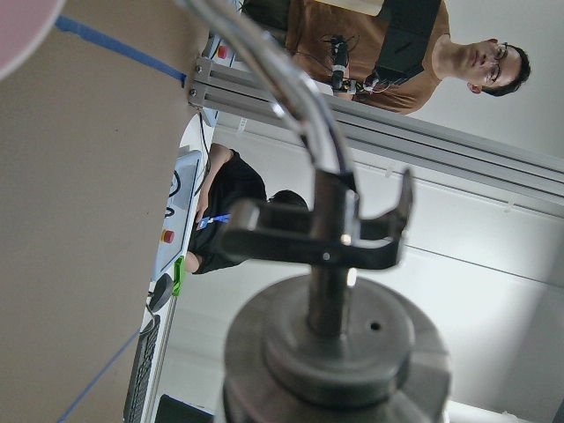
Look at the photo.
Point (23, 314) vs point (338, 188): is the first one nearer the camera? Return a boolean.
False
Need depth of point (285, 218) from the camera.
Roughly 179 millimetres.
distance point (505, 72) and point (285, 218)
That's roughly 1630 millimetres.
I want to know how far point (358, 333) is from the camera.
I'd say 154 millimetres.
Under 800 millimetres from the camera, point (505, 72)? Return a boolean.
False
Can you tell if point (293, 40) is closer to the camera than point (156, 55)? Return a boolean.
False
